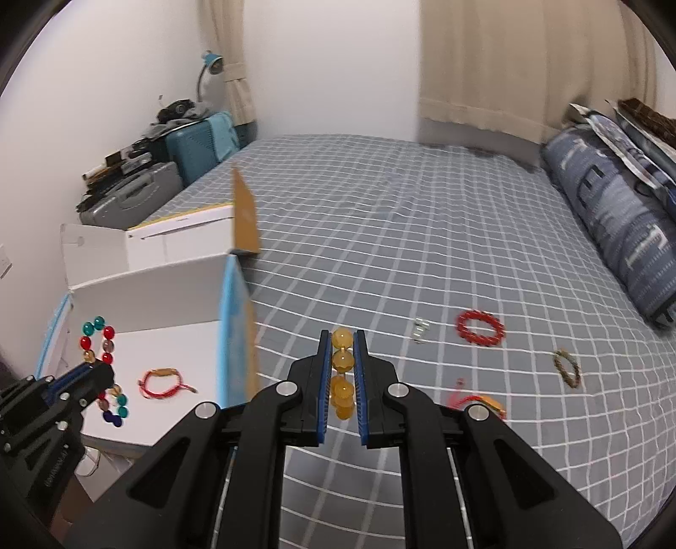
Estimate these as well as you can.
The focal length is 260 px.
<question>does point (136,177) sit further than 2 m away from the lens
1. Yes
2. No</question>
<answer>2</answer>
